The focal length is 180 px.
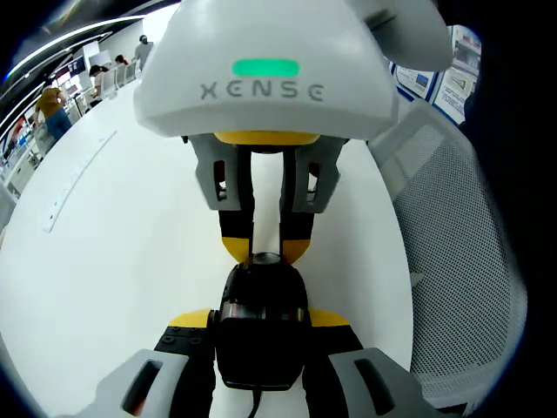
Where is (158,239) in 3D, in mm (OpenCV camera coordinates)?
(-121, 21, 178)

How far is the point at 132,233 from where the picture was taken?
17.8 centimetres

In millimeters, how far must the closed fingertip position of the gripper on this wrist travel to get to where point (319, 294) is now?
65

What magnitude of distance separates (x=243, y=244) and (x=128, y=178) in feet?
0.774

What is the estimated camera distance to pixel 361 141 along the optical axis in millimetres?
311

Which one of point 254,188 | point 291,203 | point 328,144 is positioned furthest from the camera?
point 254,188

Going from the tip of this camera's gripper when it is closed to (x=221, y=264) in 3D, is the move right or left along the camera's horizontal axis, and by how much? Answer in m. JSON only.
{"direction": "left", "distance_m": 0.049}

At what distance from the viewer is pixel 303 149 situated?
3.65 inches

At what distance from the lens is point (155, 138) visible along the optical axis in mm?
280

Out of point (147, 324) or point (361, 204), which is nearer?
point (147, 324)

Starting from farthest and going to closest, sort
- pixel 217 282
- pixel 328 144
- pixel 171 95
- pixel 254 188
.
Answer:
pixel 254 188 > pixel 217 282 > pixel 328 144 > pixel 171 95

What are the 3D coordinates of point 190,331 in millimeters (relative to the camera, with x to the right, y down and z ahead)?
(-37, 52, 70)

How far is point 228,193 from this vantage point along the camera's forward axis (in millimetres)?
117

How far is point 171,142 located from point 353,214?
12.32 inches

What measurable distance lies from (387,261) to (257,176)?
0.639 feet

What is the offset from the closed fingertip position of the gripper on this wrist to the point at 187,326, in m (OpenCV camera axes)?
(-0.043, -0.007, -0.042)

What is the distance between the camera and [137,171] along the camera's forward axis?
9.17 inches

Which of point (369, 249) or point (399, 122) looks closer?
point (369, 249)

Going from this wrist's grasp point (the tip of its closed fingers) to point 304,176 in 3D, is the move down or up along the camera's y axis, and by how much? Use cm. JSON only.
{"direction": "up", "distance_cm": 8.4}

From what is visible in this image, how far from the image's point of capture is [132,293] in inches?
5.64

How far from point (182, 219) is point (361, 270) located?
0.674 ft

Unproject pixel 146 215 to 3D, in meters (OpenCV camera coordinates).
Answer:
(-0.151, -0.007, 0.193)

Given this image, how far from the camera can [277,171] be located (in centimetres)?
24.1

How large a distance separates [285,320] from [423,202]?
0.282 m

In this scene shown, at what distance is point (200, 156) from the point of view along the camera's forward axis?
0.334 feet

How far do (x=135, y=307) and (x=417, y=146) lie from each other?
472mm

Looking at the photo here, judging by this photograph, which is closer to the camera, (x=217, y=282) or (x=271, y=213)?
(x=217, y=282)
